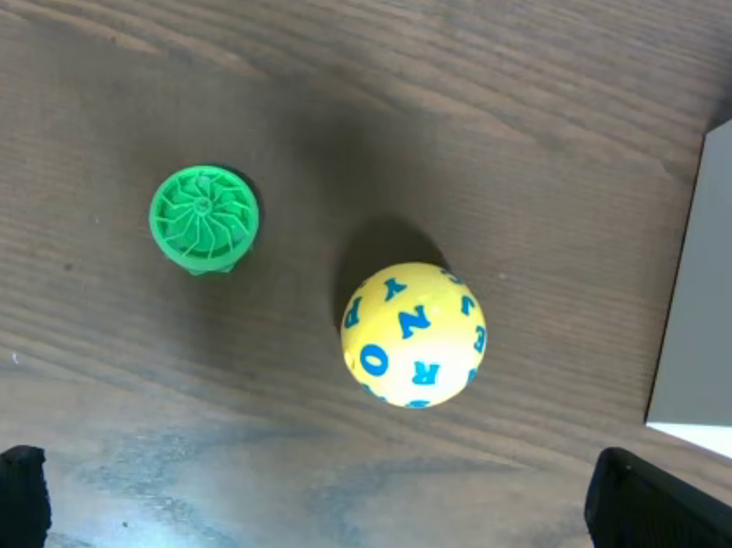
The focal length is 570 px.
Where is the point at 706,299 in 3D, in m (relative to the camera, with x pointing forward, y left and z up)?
(0.311, -0.176, -0.013)

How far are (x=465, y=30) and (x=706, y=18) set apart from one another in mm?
169

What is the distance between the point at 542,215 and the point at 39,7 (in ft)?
0.998

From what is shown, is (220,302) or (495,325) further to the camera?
(495,325)

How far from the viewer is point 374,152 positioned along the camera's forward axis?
0.320 metres

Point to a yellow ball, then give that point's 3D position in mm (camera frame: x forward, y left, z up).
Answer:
(413, 334), at (237, -19, -25)

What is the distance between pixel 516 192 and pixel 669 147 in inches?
4.28

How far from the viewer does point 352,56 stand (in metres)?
0.330

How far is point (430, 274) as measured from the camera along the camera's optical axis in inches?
9.93

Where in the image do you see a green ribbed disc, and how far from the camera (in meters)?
(205, 217), 0.265 meters

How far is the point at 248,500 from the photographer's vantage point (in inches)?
10.51

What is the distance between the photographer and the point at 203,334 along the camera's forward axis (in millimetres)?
278

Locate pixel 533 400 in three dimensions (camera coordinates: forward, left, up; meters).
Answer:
(0.310, -0.088, -0.067)

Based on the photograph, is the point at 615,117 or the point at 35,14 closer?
the point at 35,14

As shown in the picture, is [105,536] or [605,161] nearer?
[105,536]

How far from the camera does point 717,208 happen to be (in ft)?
1.089

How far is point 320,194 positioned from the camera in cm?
30.8

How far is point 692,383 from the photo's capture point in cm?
29.5

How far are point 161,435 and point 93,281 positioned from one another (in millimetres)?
83
